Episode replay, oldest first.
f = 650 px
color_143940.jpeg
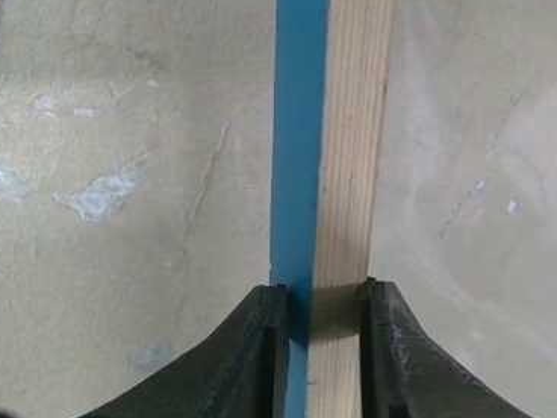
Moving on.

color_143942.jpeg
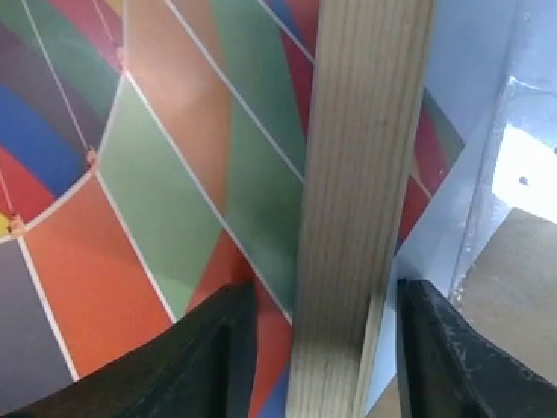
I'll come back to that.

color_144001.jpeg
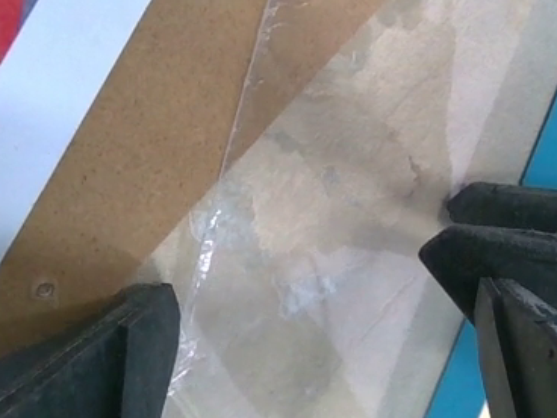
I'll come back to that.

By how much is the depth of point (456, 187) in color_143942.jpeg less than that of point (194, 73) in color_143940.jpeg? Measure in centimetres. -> 6.8
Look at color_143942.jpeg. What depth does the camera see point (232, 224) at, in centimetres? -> 14.3
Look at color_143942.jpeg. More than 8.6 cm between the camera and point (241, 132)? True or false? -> True.
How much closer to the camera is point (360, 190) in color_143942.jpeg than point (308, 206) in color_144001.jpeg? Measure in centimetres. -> 3.9
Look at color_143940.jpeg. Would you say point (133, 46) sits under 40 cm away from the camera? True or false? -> True.
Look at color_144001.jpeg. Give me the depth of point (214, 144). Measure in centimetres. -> 14.6
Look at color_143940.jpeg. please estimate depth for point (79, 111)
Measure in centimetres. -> 19.7
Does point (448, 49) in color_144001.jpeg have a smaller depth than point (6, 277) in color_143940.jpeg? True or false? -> True.
